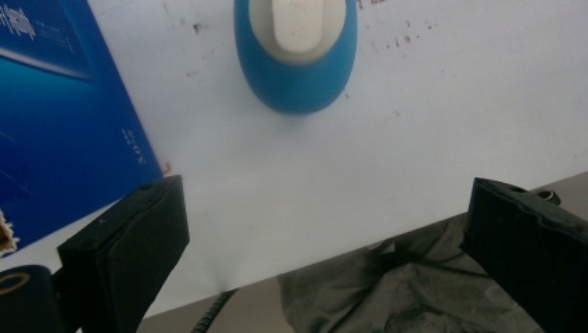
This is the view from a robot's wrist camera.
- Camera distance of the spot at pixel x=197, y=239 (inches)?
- 12 inches
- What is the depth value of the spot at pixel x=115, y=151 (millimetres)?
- 236 millimetres
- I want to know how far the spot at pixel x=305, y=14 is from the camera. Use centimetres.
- 9 centimetres
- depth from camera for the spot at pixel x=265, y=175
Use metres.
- 0.30 metres
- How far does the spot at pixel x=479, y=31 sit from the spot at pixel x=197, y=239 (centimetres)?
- 34 centimetres
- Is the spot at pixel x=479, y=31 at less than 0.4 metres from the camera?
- Yes
